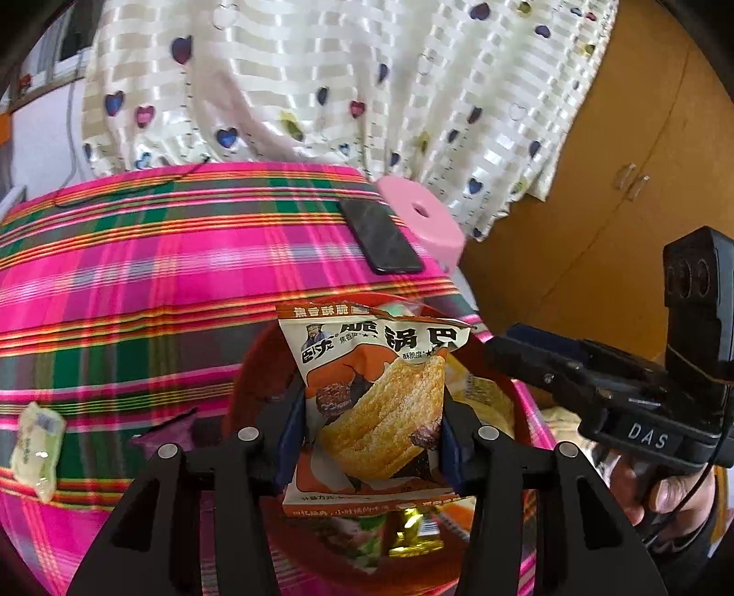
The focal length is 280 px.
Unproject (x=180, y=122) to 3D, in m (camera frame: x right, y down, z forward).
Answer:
(-0.370, -0.373, 0.383)

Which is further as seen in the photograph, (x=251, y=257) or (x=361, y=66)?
(x=361, y=66)

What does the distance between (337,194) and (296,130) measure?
0.18 m

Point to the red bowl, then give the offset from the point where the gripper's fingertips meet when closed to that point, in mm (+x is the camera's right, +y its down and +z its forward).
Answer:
(247, 380), offset (-67, 7, 19)

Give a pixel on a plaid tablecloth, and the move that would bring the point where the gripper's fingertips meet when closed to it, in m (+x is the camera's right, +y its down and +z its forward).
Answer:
(137, 293), offset (-0.216, -0.048, 0.073)

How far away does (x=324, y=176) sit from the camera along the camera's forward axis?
46.8cm

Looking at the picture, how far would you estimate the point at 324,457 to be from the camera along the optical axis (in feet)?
0.28

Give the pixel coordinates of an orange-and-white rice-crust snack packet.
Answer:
(374, 399)

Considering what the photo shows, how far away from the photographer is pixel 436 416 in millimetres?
86

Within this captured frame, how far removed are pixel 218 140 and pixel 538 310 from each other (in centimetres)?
102.5

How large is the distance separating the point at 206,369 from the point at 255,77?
471 mm

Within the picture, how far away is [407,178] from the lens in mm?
709

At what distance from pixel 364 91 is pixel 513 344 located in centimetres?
62.3

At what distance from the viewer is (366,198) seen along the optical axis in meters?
0.45

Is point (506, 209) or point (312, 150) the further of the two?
point (506, 209)

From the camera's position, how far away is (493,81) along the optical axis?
499mm

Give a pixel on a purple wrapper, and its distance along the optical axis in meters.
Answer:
(160,431), 0.126 meters

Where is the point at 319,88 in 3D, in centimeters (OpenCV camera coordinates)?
(-9.1, -43.8, 43.3)

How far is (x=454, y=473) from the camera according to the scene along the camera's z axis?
6.8 centimetres

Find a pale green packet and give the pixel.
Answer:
(36,435)

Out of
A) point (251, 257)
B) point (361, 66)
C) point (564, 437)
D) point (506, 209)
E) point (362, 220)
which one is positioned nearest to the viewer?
point (251, 257)

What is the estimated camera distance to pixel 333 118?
20.38 inches
